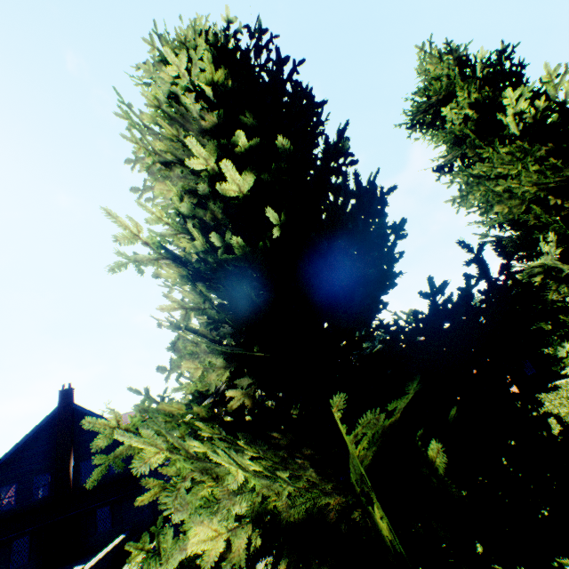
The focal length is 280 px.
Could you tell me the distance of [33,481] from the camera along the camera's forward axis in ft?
71.1

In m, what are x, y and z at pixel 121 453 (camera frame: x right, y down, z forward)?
(-1.73, 1.80, 3.03)

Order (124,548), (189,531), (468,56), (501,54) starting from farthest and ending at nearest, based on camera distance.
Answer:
(124,548) → (468,56) → (501,54) → (189,531)

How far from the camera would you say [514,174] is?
328 inches

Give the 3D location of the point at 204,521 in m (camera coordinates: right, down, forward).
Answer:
(-0.45, 1.33, 1.60)

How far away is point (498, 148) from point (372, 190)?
25.9 feet

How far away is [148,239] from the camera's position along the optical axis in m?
3.36

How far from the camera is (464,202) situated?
32.6ft

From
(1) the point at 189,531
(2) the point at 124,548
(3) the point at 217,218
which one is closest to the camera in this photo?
(1) the point at 189,531

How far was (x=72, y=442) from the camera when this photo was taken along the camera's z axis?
2319 cm

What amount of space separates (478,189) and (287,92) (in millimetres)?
6775

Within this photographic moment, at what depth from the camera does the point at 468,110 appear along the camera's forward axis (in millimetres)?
9391

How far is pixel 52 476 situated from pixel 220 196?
29.8m

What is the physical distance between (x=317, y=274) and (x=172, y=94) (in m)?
5.35

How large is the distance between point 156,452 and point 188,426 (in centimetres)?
195

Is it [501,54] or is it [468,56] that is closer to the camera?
[501,54]

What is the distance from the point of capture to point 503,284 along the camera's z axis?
246 cm

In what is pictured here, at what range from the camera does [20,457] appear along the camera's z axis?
2220 centimetres

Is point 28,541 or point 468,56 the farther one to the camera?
point 28,541

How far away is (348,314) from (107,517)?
94.2 feet

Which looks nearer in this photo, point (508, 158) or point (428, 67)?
point (508, 158)

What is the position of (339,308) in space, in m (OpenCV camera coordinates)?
(0.76, 0.34, 3.95)

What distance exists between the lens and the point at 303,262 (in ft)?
11.9
